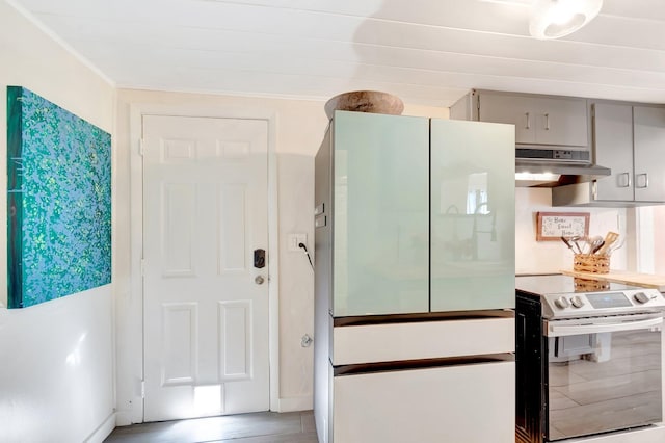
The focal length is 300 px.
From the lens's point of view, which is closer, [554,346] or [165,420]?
[554,346]

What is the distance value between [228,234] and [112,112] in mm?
1054

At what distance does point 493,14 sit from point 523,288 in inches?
58.7

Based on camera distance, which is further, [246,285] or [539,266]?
[539,266]

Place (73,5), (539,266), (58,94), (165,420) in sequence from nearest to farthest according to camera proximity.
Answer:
(73,5), (58,94), (165,420), (539,266)

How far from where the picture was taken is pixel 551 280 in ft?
7.04

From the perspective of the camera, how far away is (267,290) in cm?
208

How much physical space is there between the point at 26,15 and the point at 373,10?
147cm

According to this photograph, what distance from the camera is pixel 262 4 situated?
1.24 metres

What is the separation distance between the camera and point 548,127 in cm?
205

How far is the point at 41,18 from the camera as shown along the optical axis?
1321 millimetres

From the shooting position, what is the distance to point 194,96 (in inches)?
80.0

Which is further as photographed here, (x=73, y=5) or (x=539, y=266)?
(x=539, y=266)

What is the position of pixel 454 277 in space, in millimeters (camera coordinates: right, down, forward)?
(595, 271, 1481)

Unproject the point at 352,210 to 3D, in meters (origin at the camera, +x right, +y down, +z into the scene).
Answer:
(0.09, -0.05, 1.38)

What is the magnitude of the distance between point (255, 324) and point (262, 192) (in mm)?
900

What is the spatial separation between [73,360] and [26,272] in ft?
1.94

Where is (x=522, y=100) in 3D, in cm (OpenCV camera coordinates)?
(127, -81, 203)

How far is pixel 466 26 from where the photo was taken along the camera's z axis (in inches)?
54.2

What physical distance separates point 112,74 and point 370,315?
203 cm

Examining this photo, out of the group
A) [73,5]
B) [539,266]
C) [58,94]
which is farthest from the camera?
[539,266]

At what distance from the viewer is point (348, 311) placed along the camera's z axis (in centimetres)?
138

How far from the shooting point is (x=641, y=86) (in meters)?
1.98
